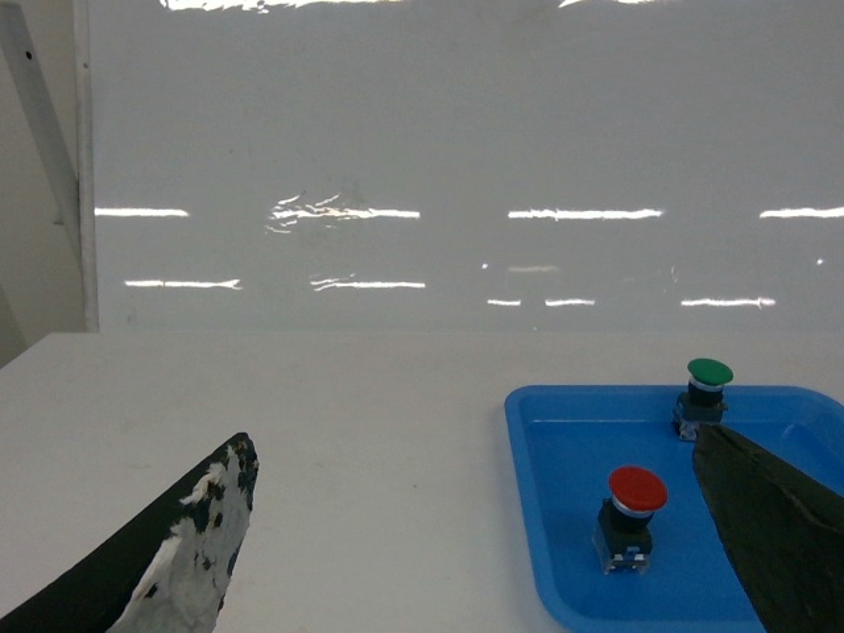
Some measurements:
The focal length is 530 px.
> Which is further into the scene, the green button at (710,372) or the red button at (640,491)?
The green button
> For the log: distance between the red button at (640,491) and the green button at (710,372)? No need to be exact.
19 centimeters
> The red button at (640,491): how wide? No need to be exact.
4 centimeters
